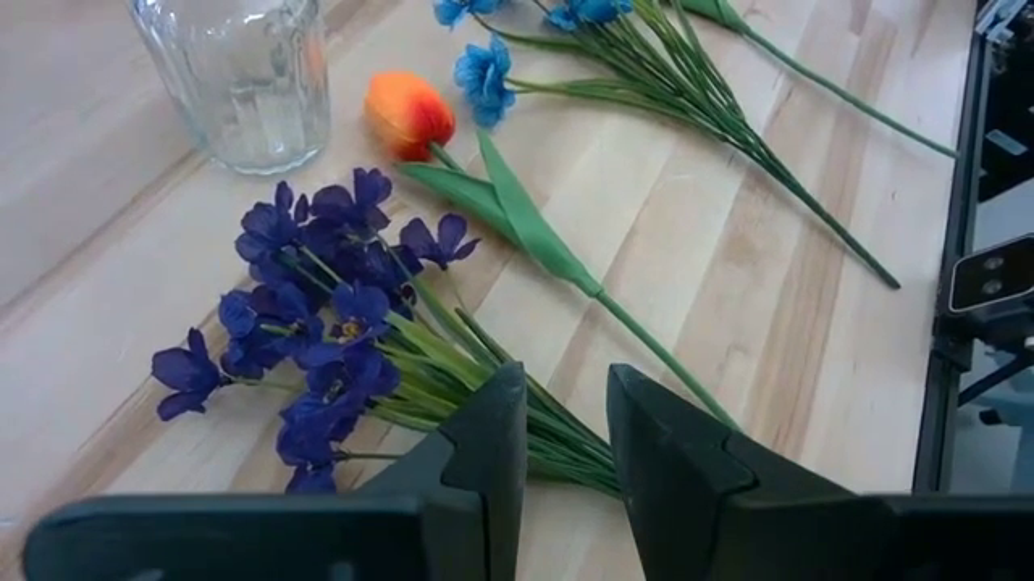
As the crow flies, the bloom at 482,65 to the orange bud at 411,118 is 5.6 centimeters.
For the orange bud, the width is 3.9 centimeters.
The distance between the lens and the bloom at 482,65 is 26.3 centimeters.
